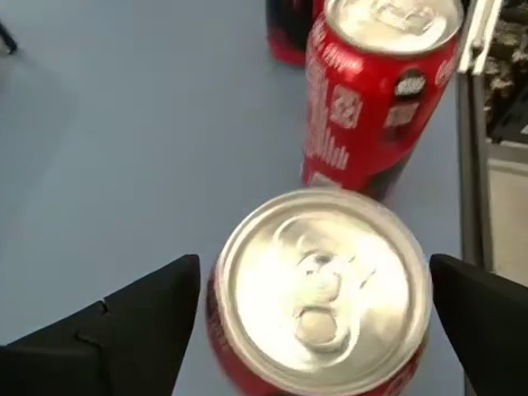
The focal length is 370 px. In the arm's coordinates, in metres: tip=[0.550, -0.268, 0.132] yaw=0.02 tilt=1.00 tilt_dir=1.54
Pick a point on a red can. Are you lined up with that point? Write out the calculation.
Red can: at (314, 297)
Going straight down, the gripper lands at: (315, 271)
Offset right in the picture ≈ -0.003 m
Offset up in the picture ≈ -0.013 m
Picture right, in the arm's axes = (cos(yaw), sin(yaw)) = (cos(0.02), sin(0.02)) = (1.000, 0.020)
Picture up, in the arm's axes = (-sin(yaw), cos(yaw)) = (-0.020, 1.000)
Move = offset right * picture right + offset up * picture up = -0.003 * (1.000, 0.020) + (-0.013) * (-0.020, 1.000) = (-0.003, -0.013) m
Goal = tip + move = (0.550, -0.268) + (-0.003, -0.013) = (0.547, -0.281) m
Length of the move = sqrt((-0.003)^2 + (-0.013)^2) = 0.013 m
Lined up (within 0.02 m)? 0.013 < 0.02, so yes
